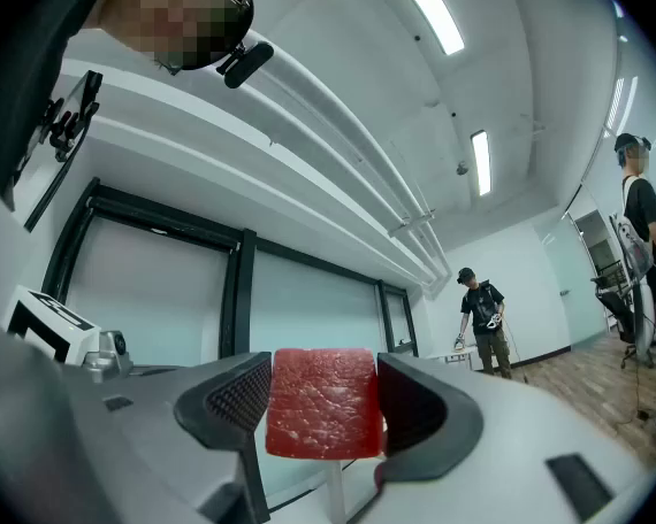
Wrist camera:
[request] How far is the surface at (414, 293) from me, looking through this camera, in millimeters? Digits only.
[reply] 2625
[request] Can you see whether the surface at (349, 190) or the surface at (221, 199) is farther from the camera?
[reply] surface at (349, 190)
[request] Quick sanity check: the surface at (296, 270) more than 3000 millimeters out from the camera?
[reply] No.
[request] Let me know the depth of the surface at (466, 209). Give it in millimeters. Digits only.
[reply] 3140
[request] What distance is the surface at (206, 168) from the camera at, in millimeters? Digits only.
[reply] 642
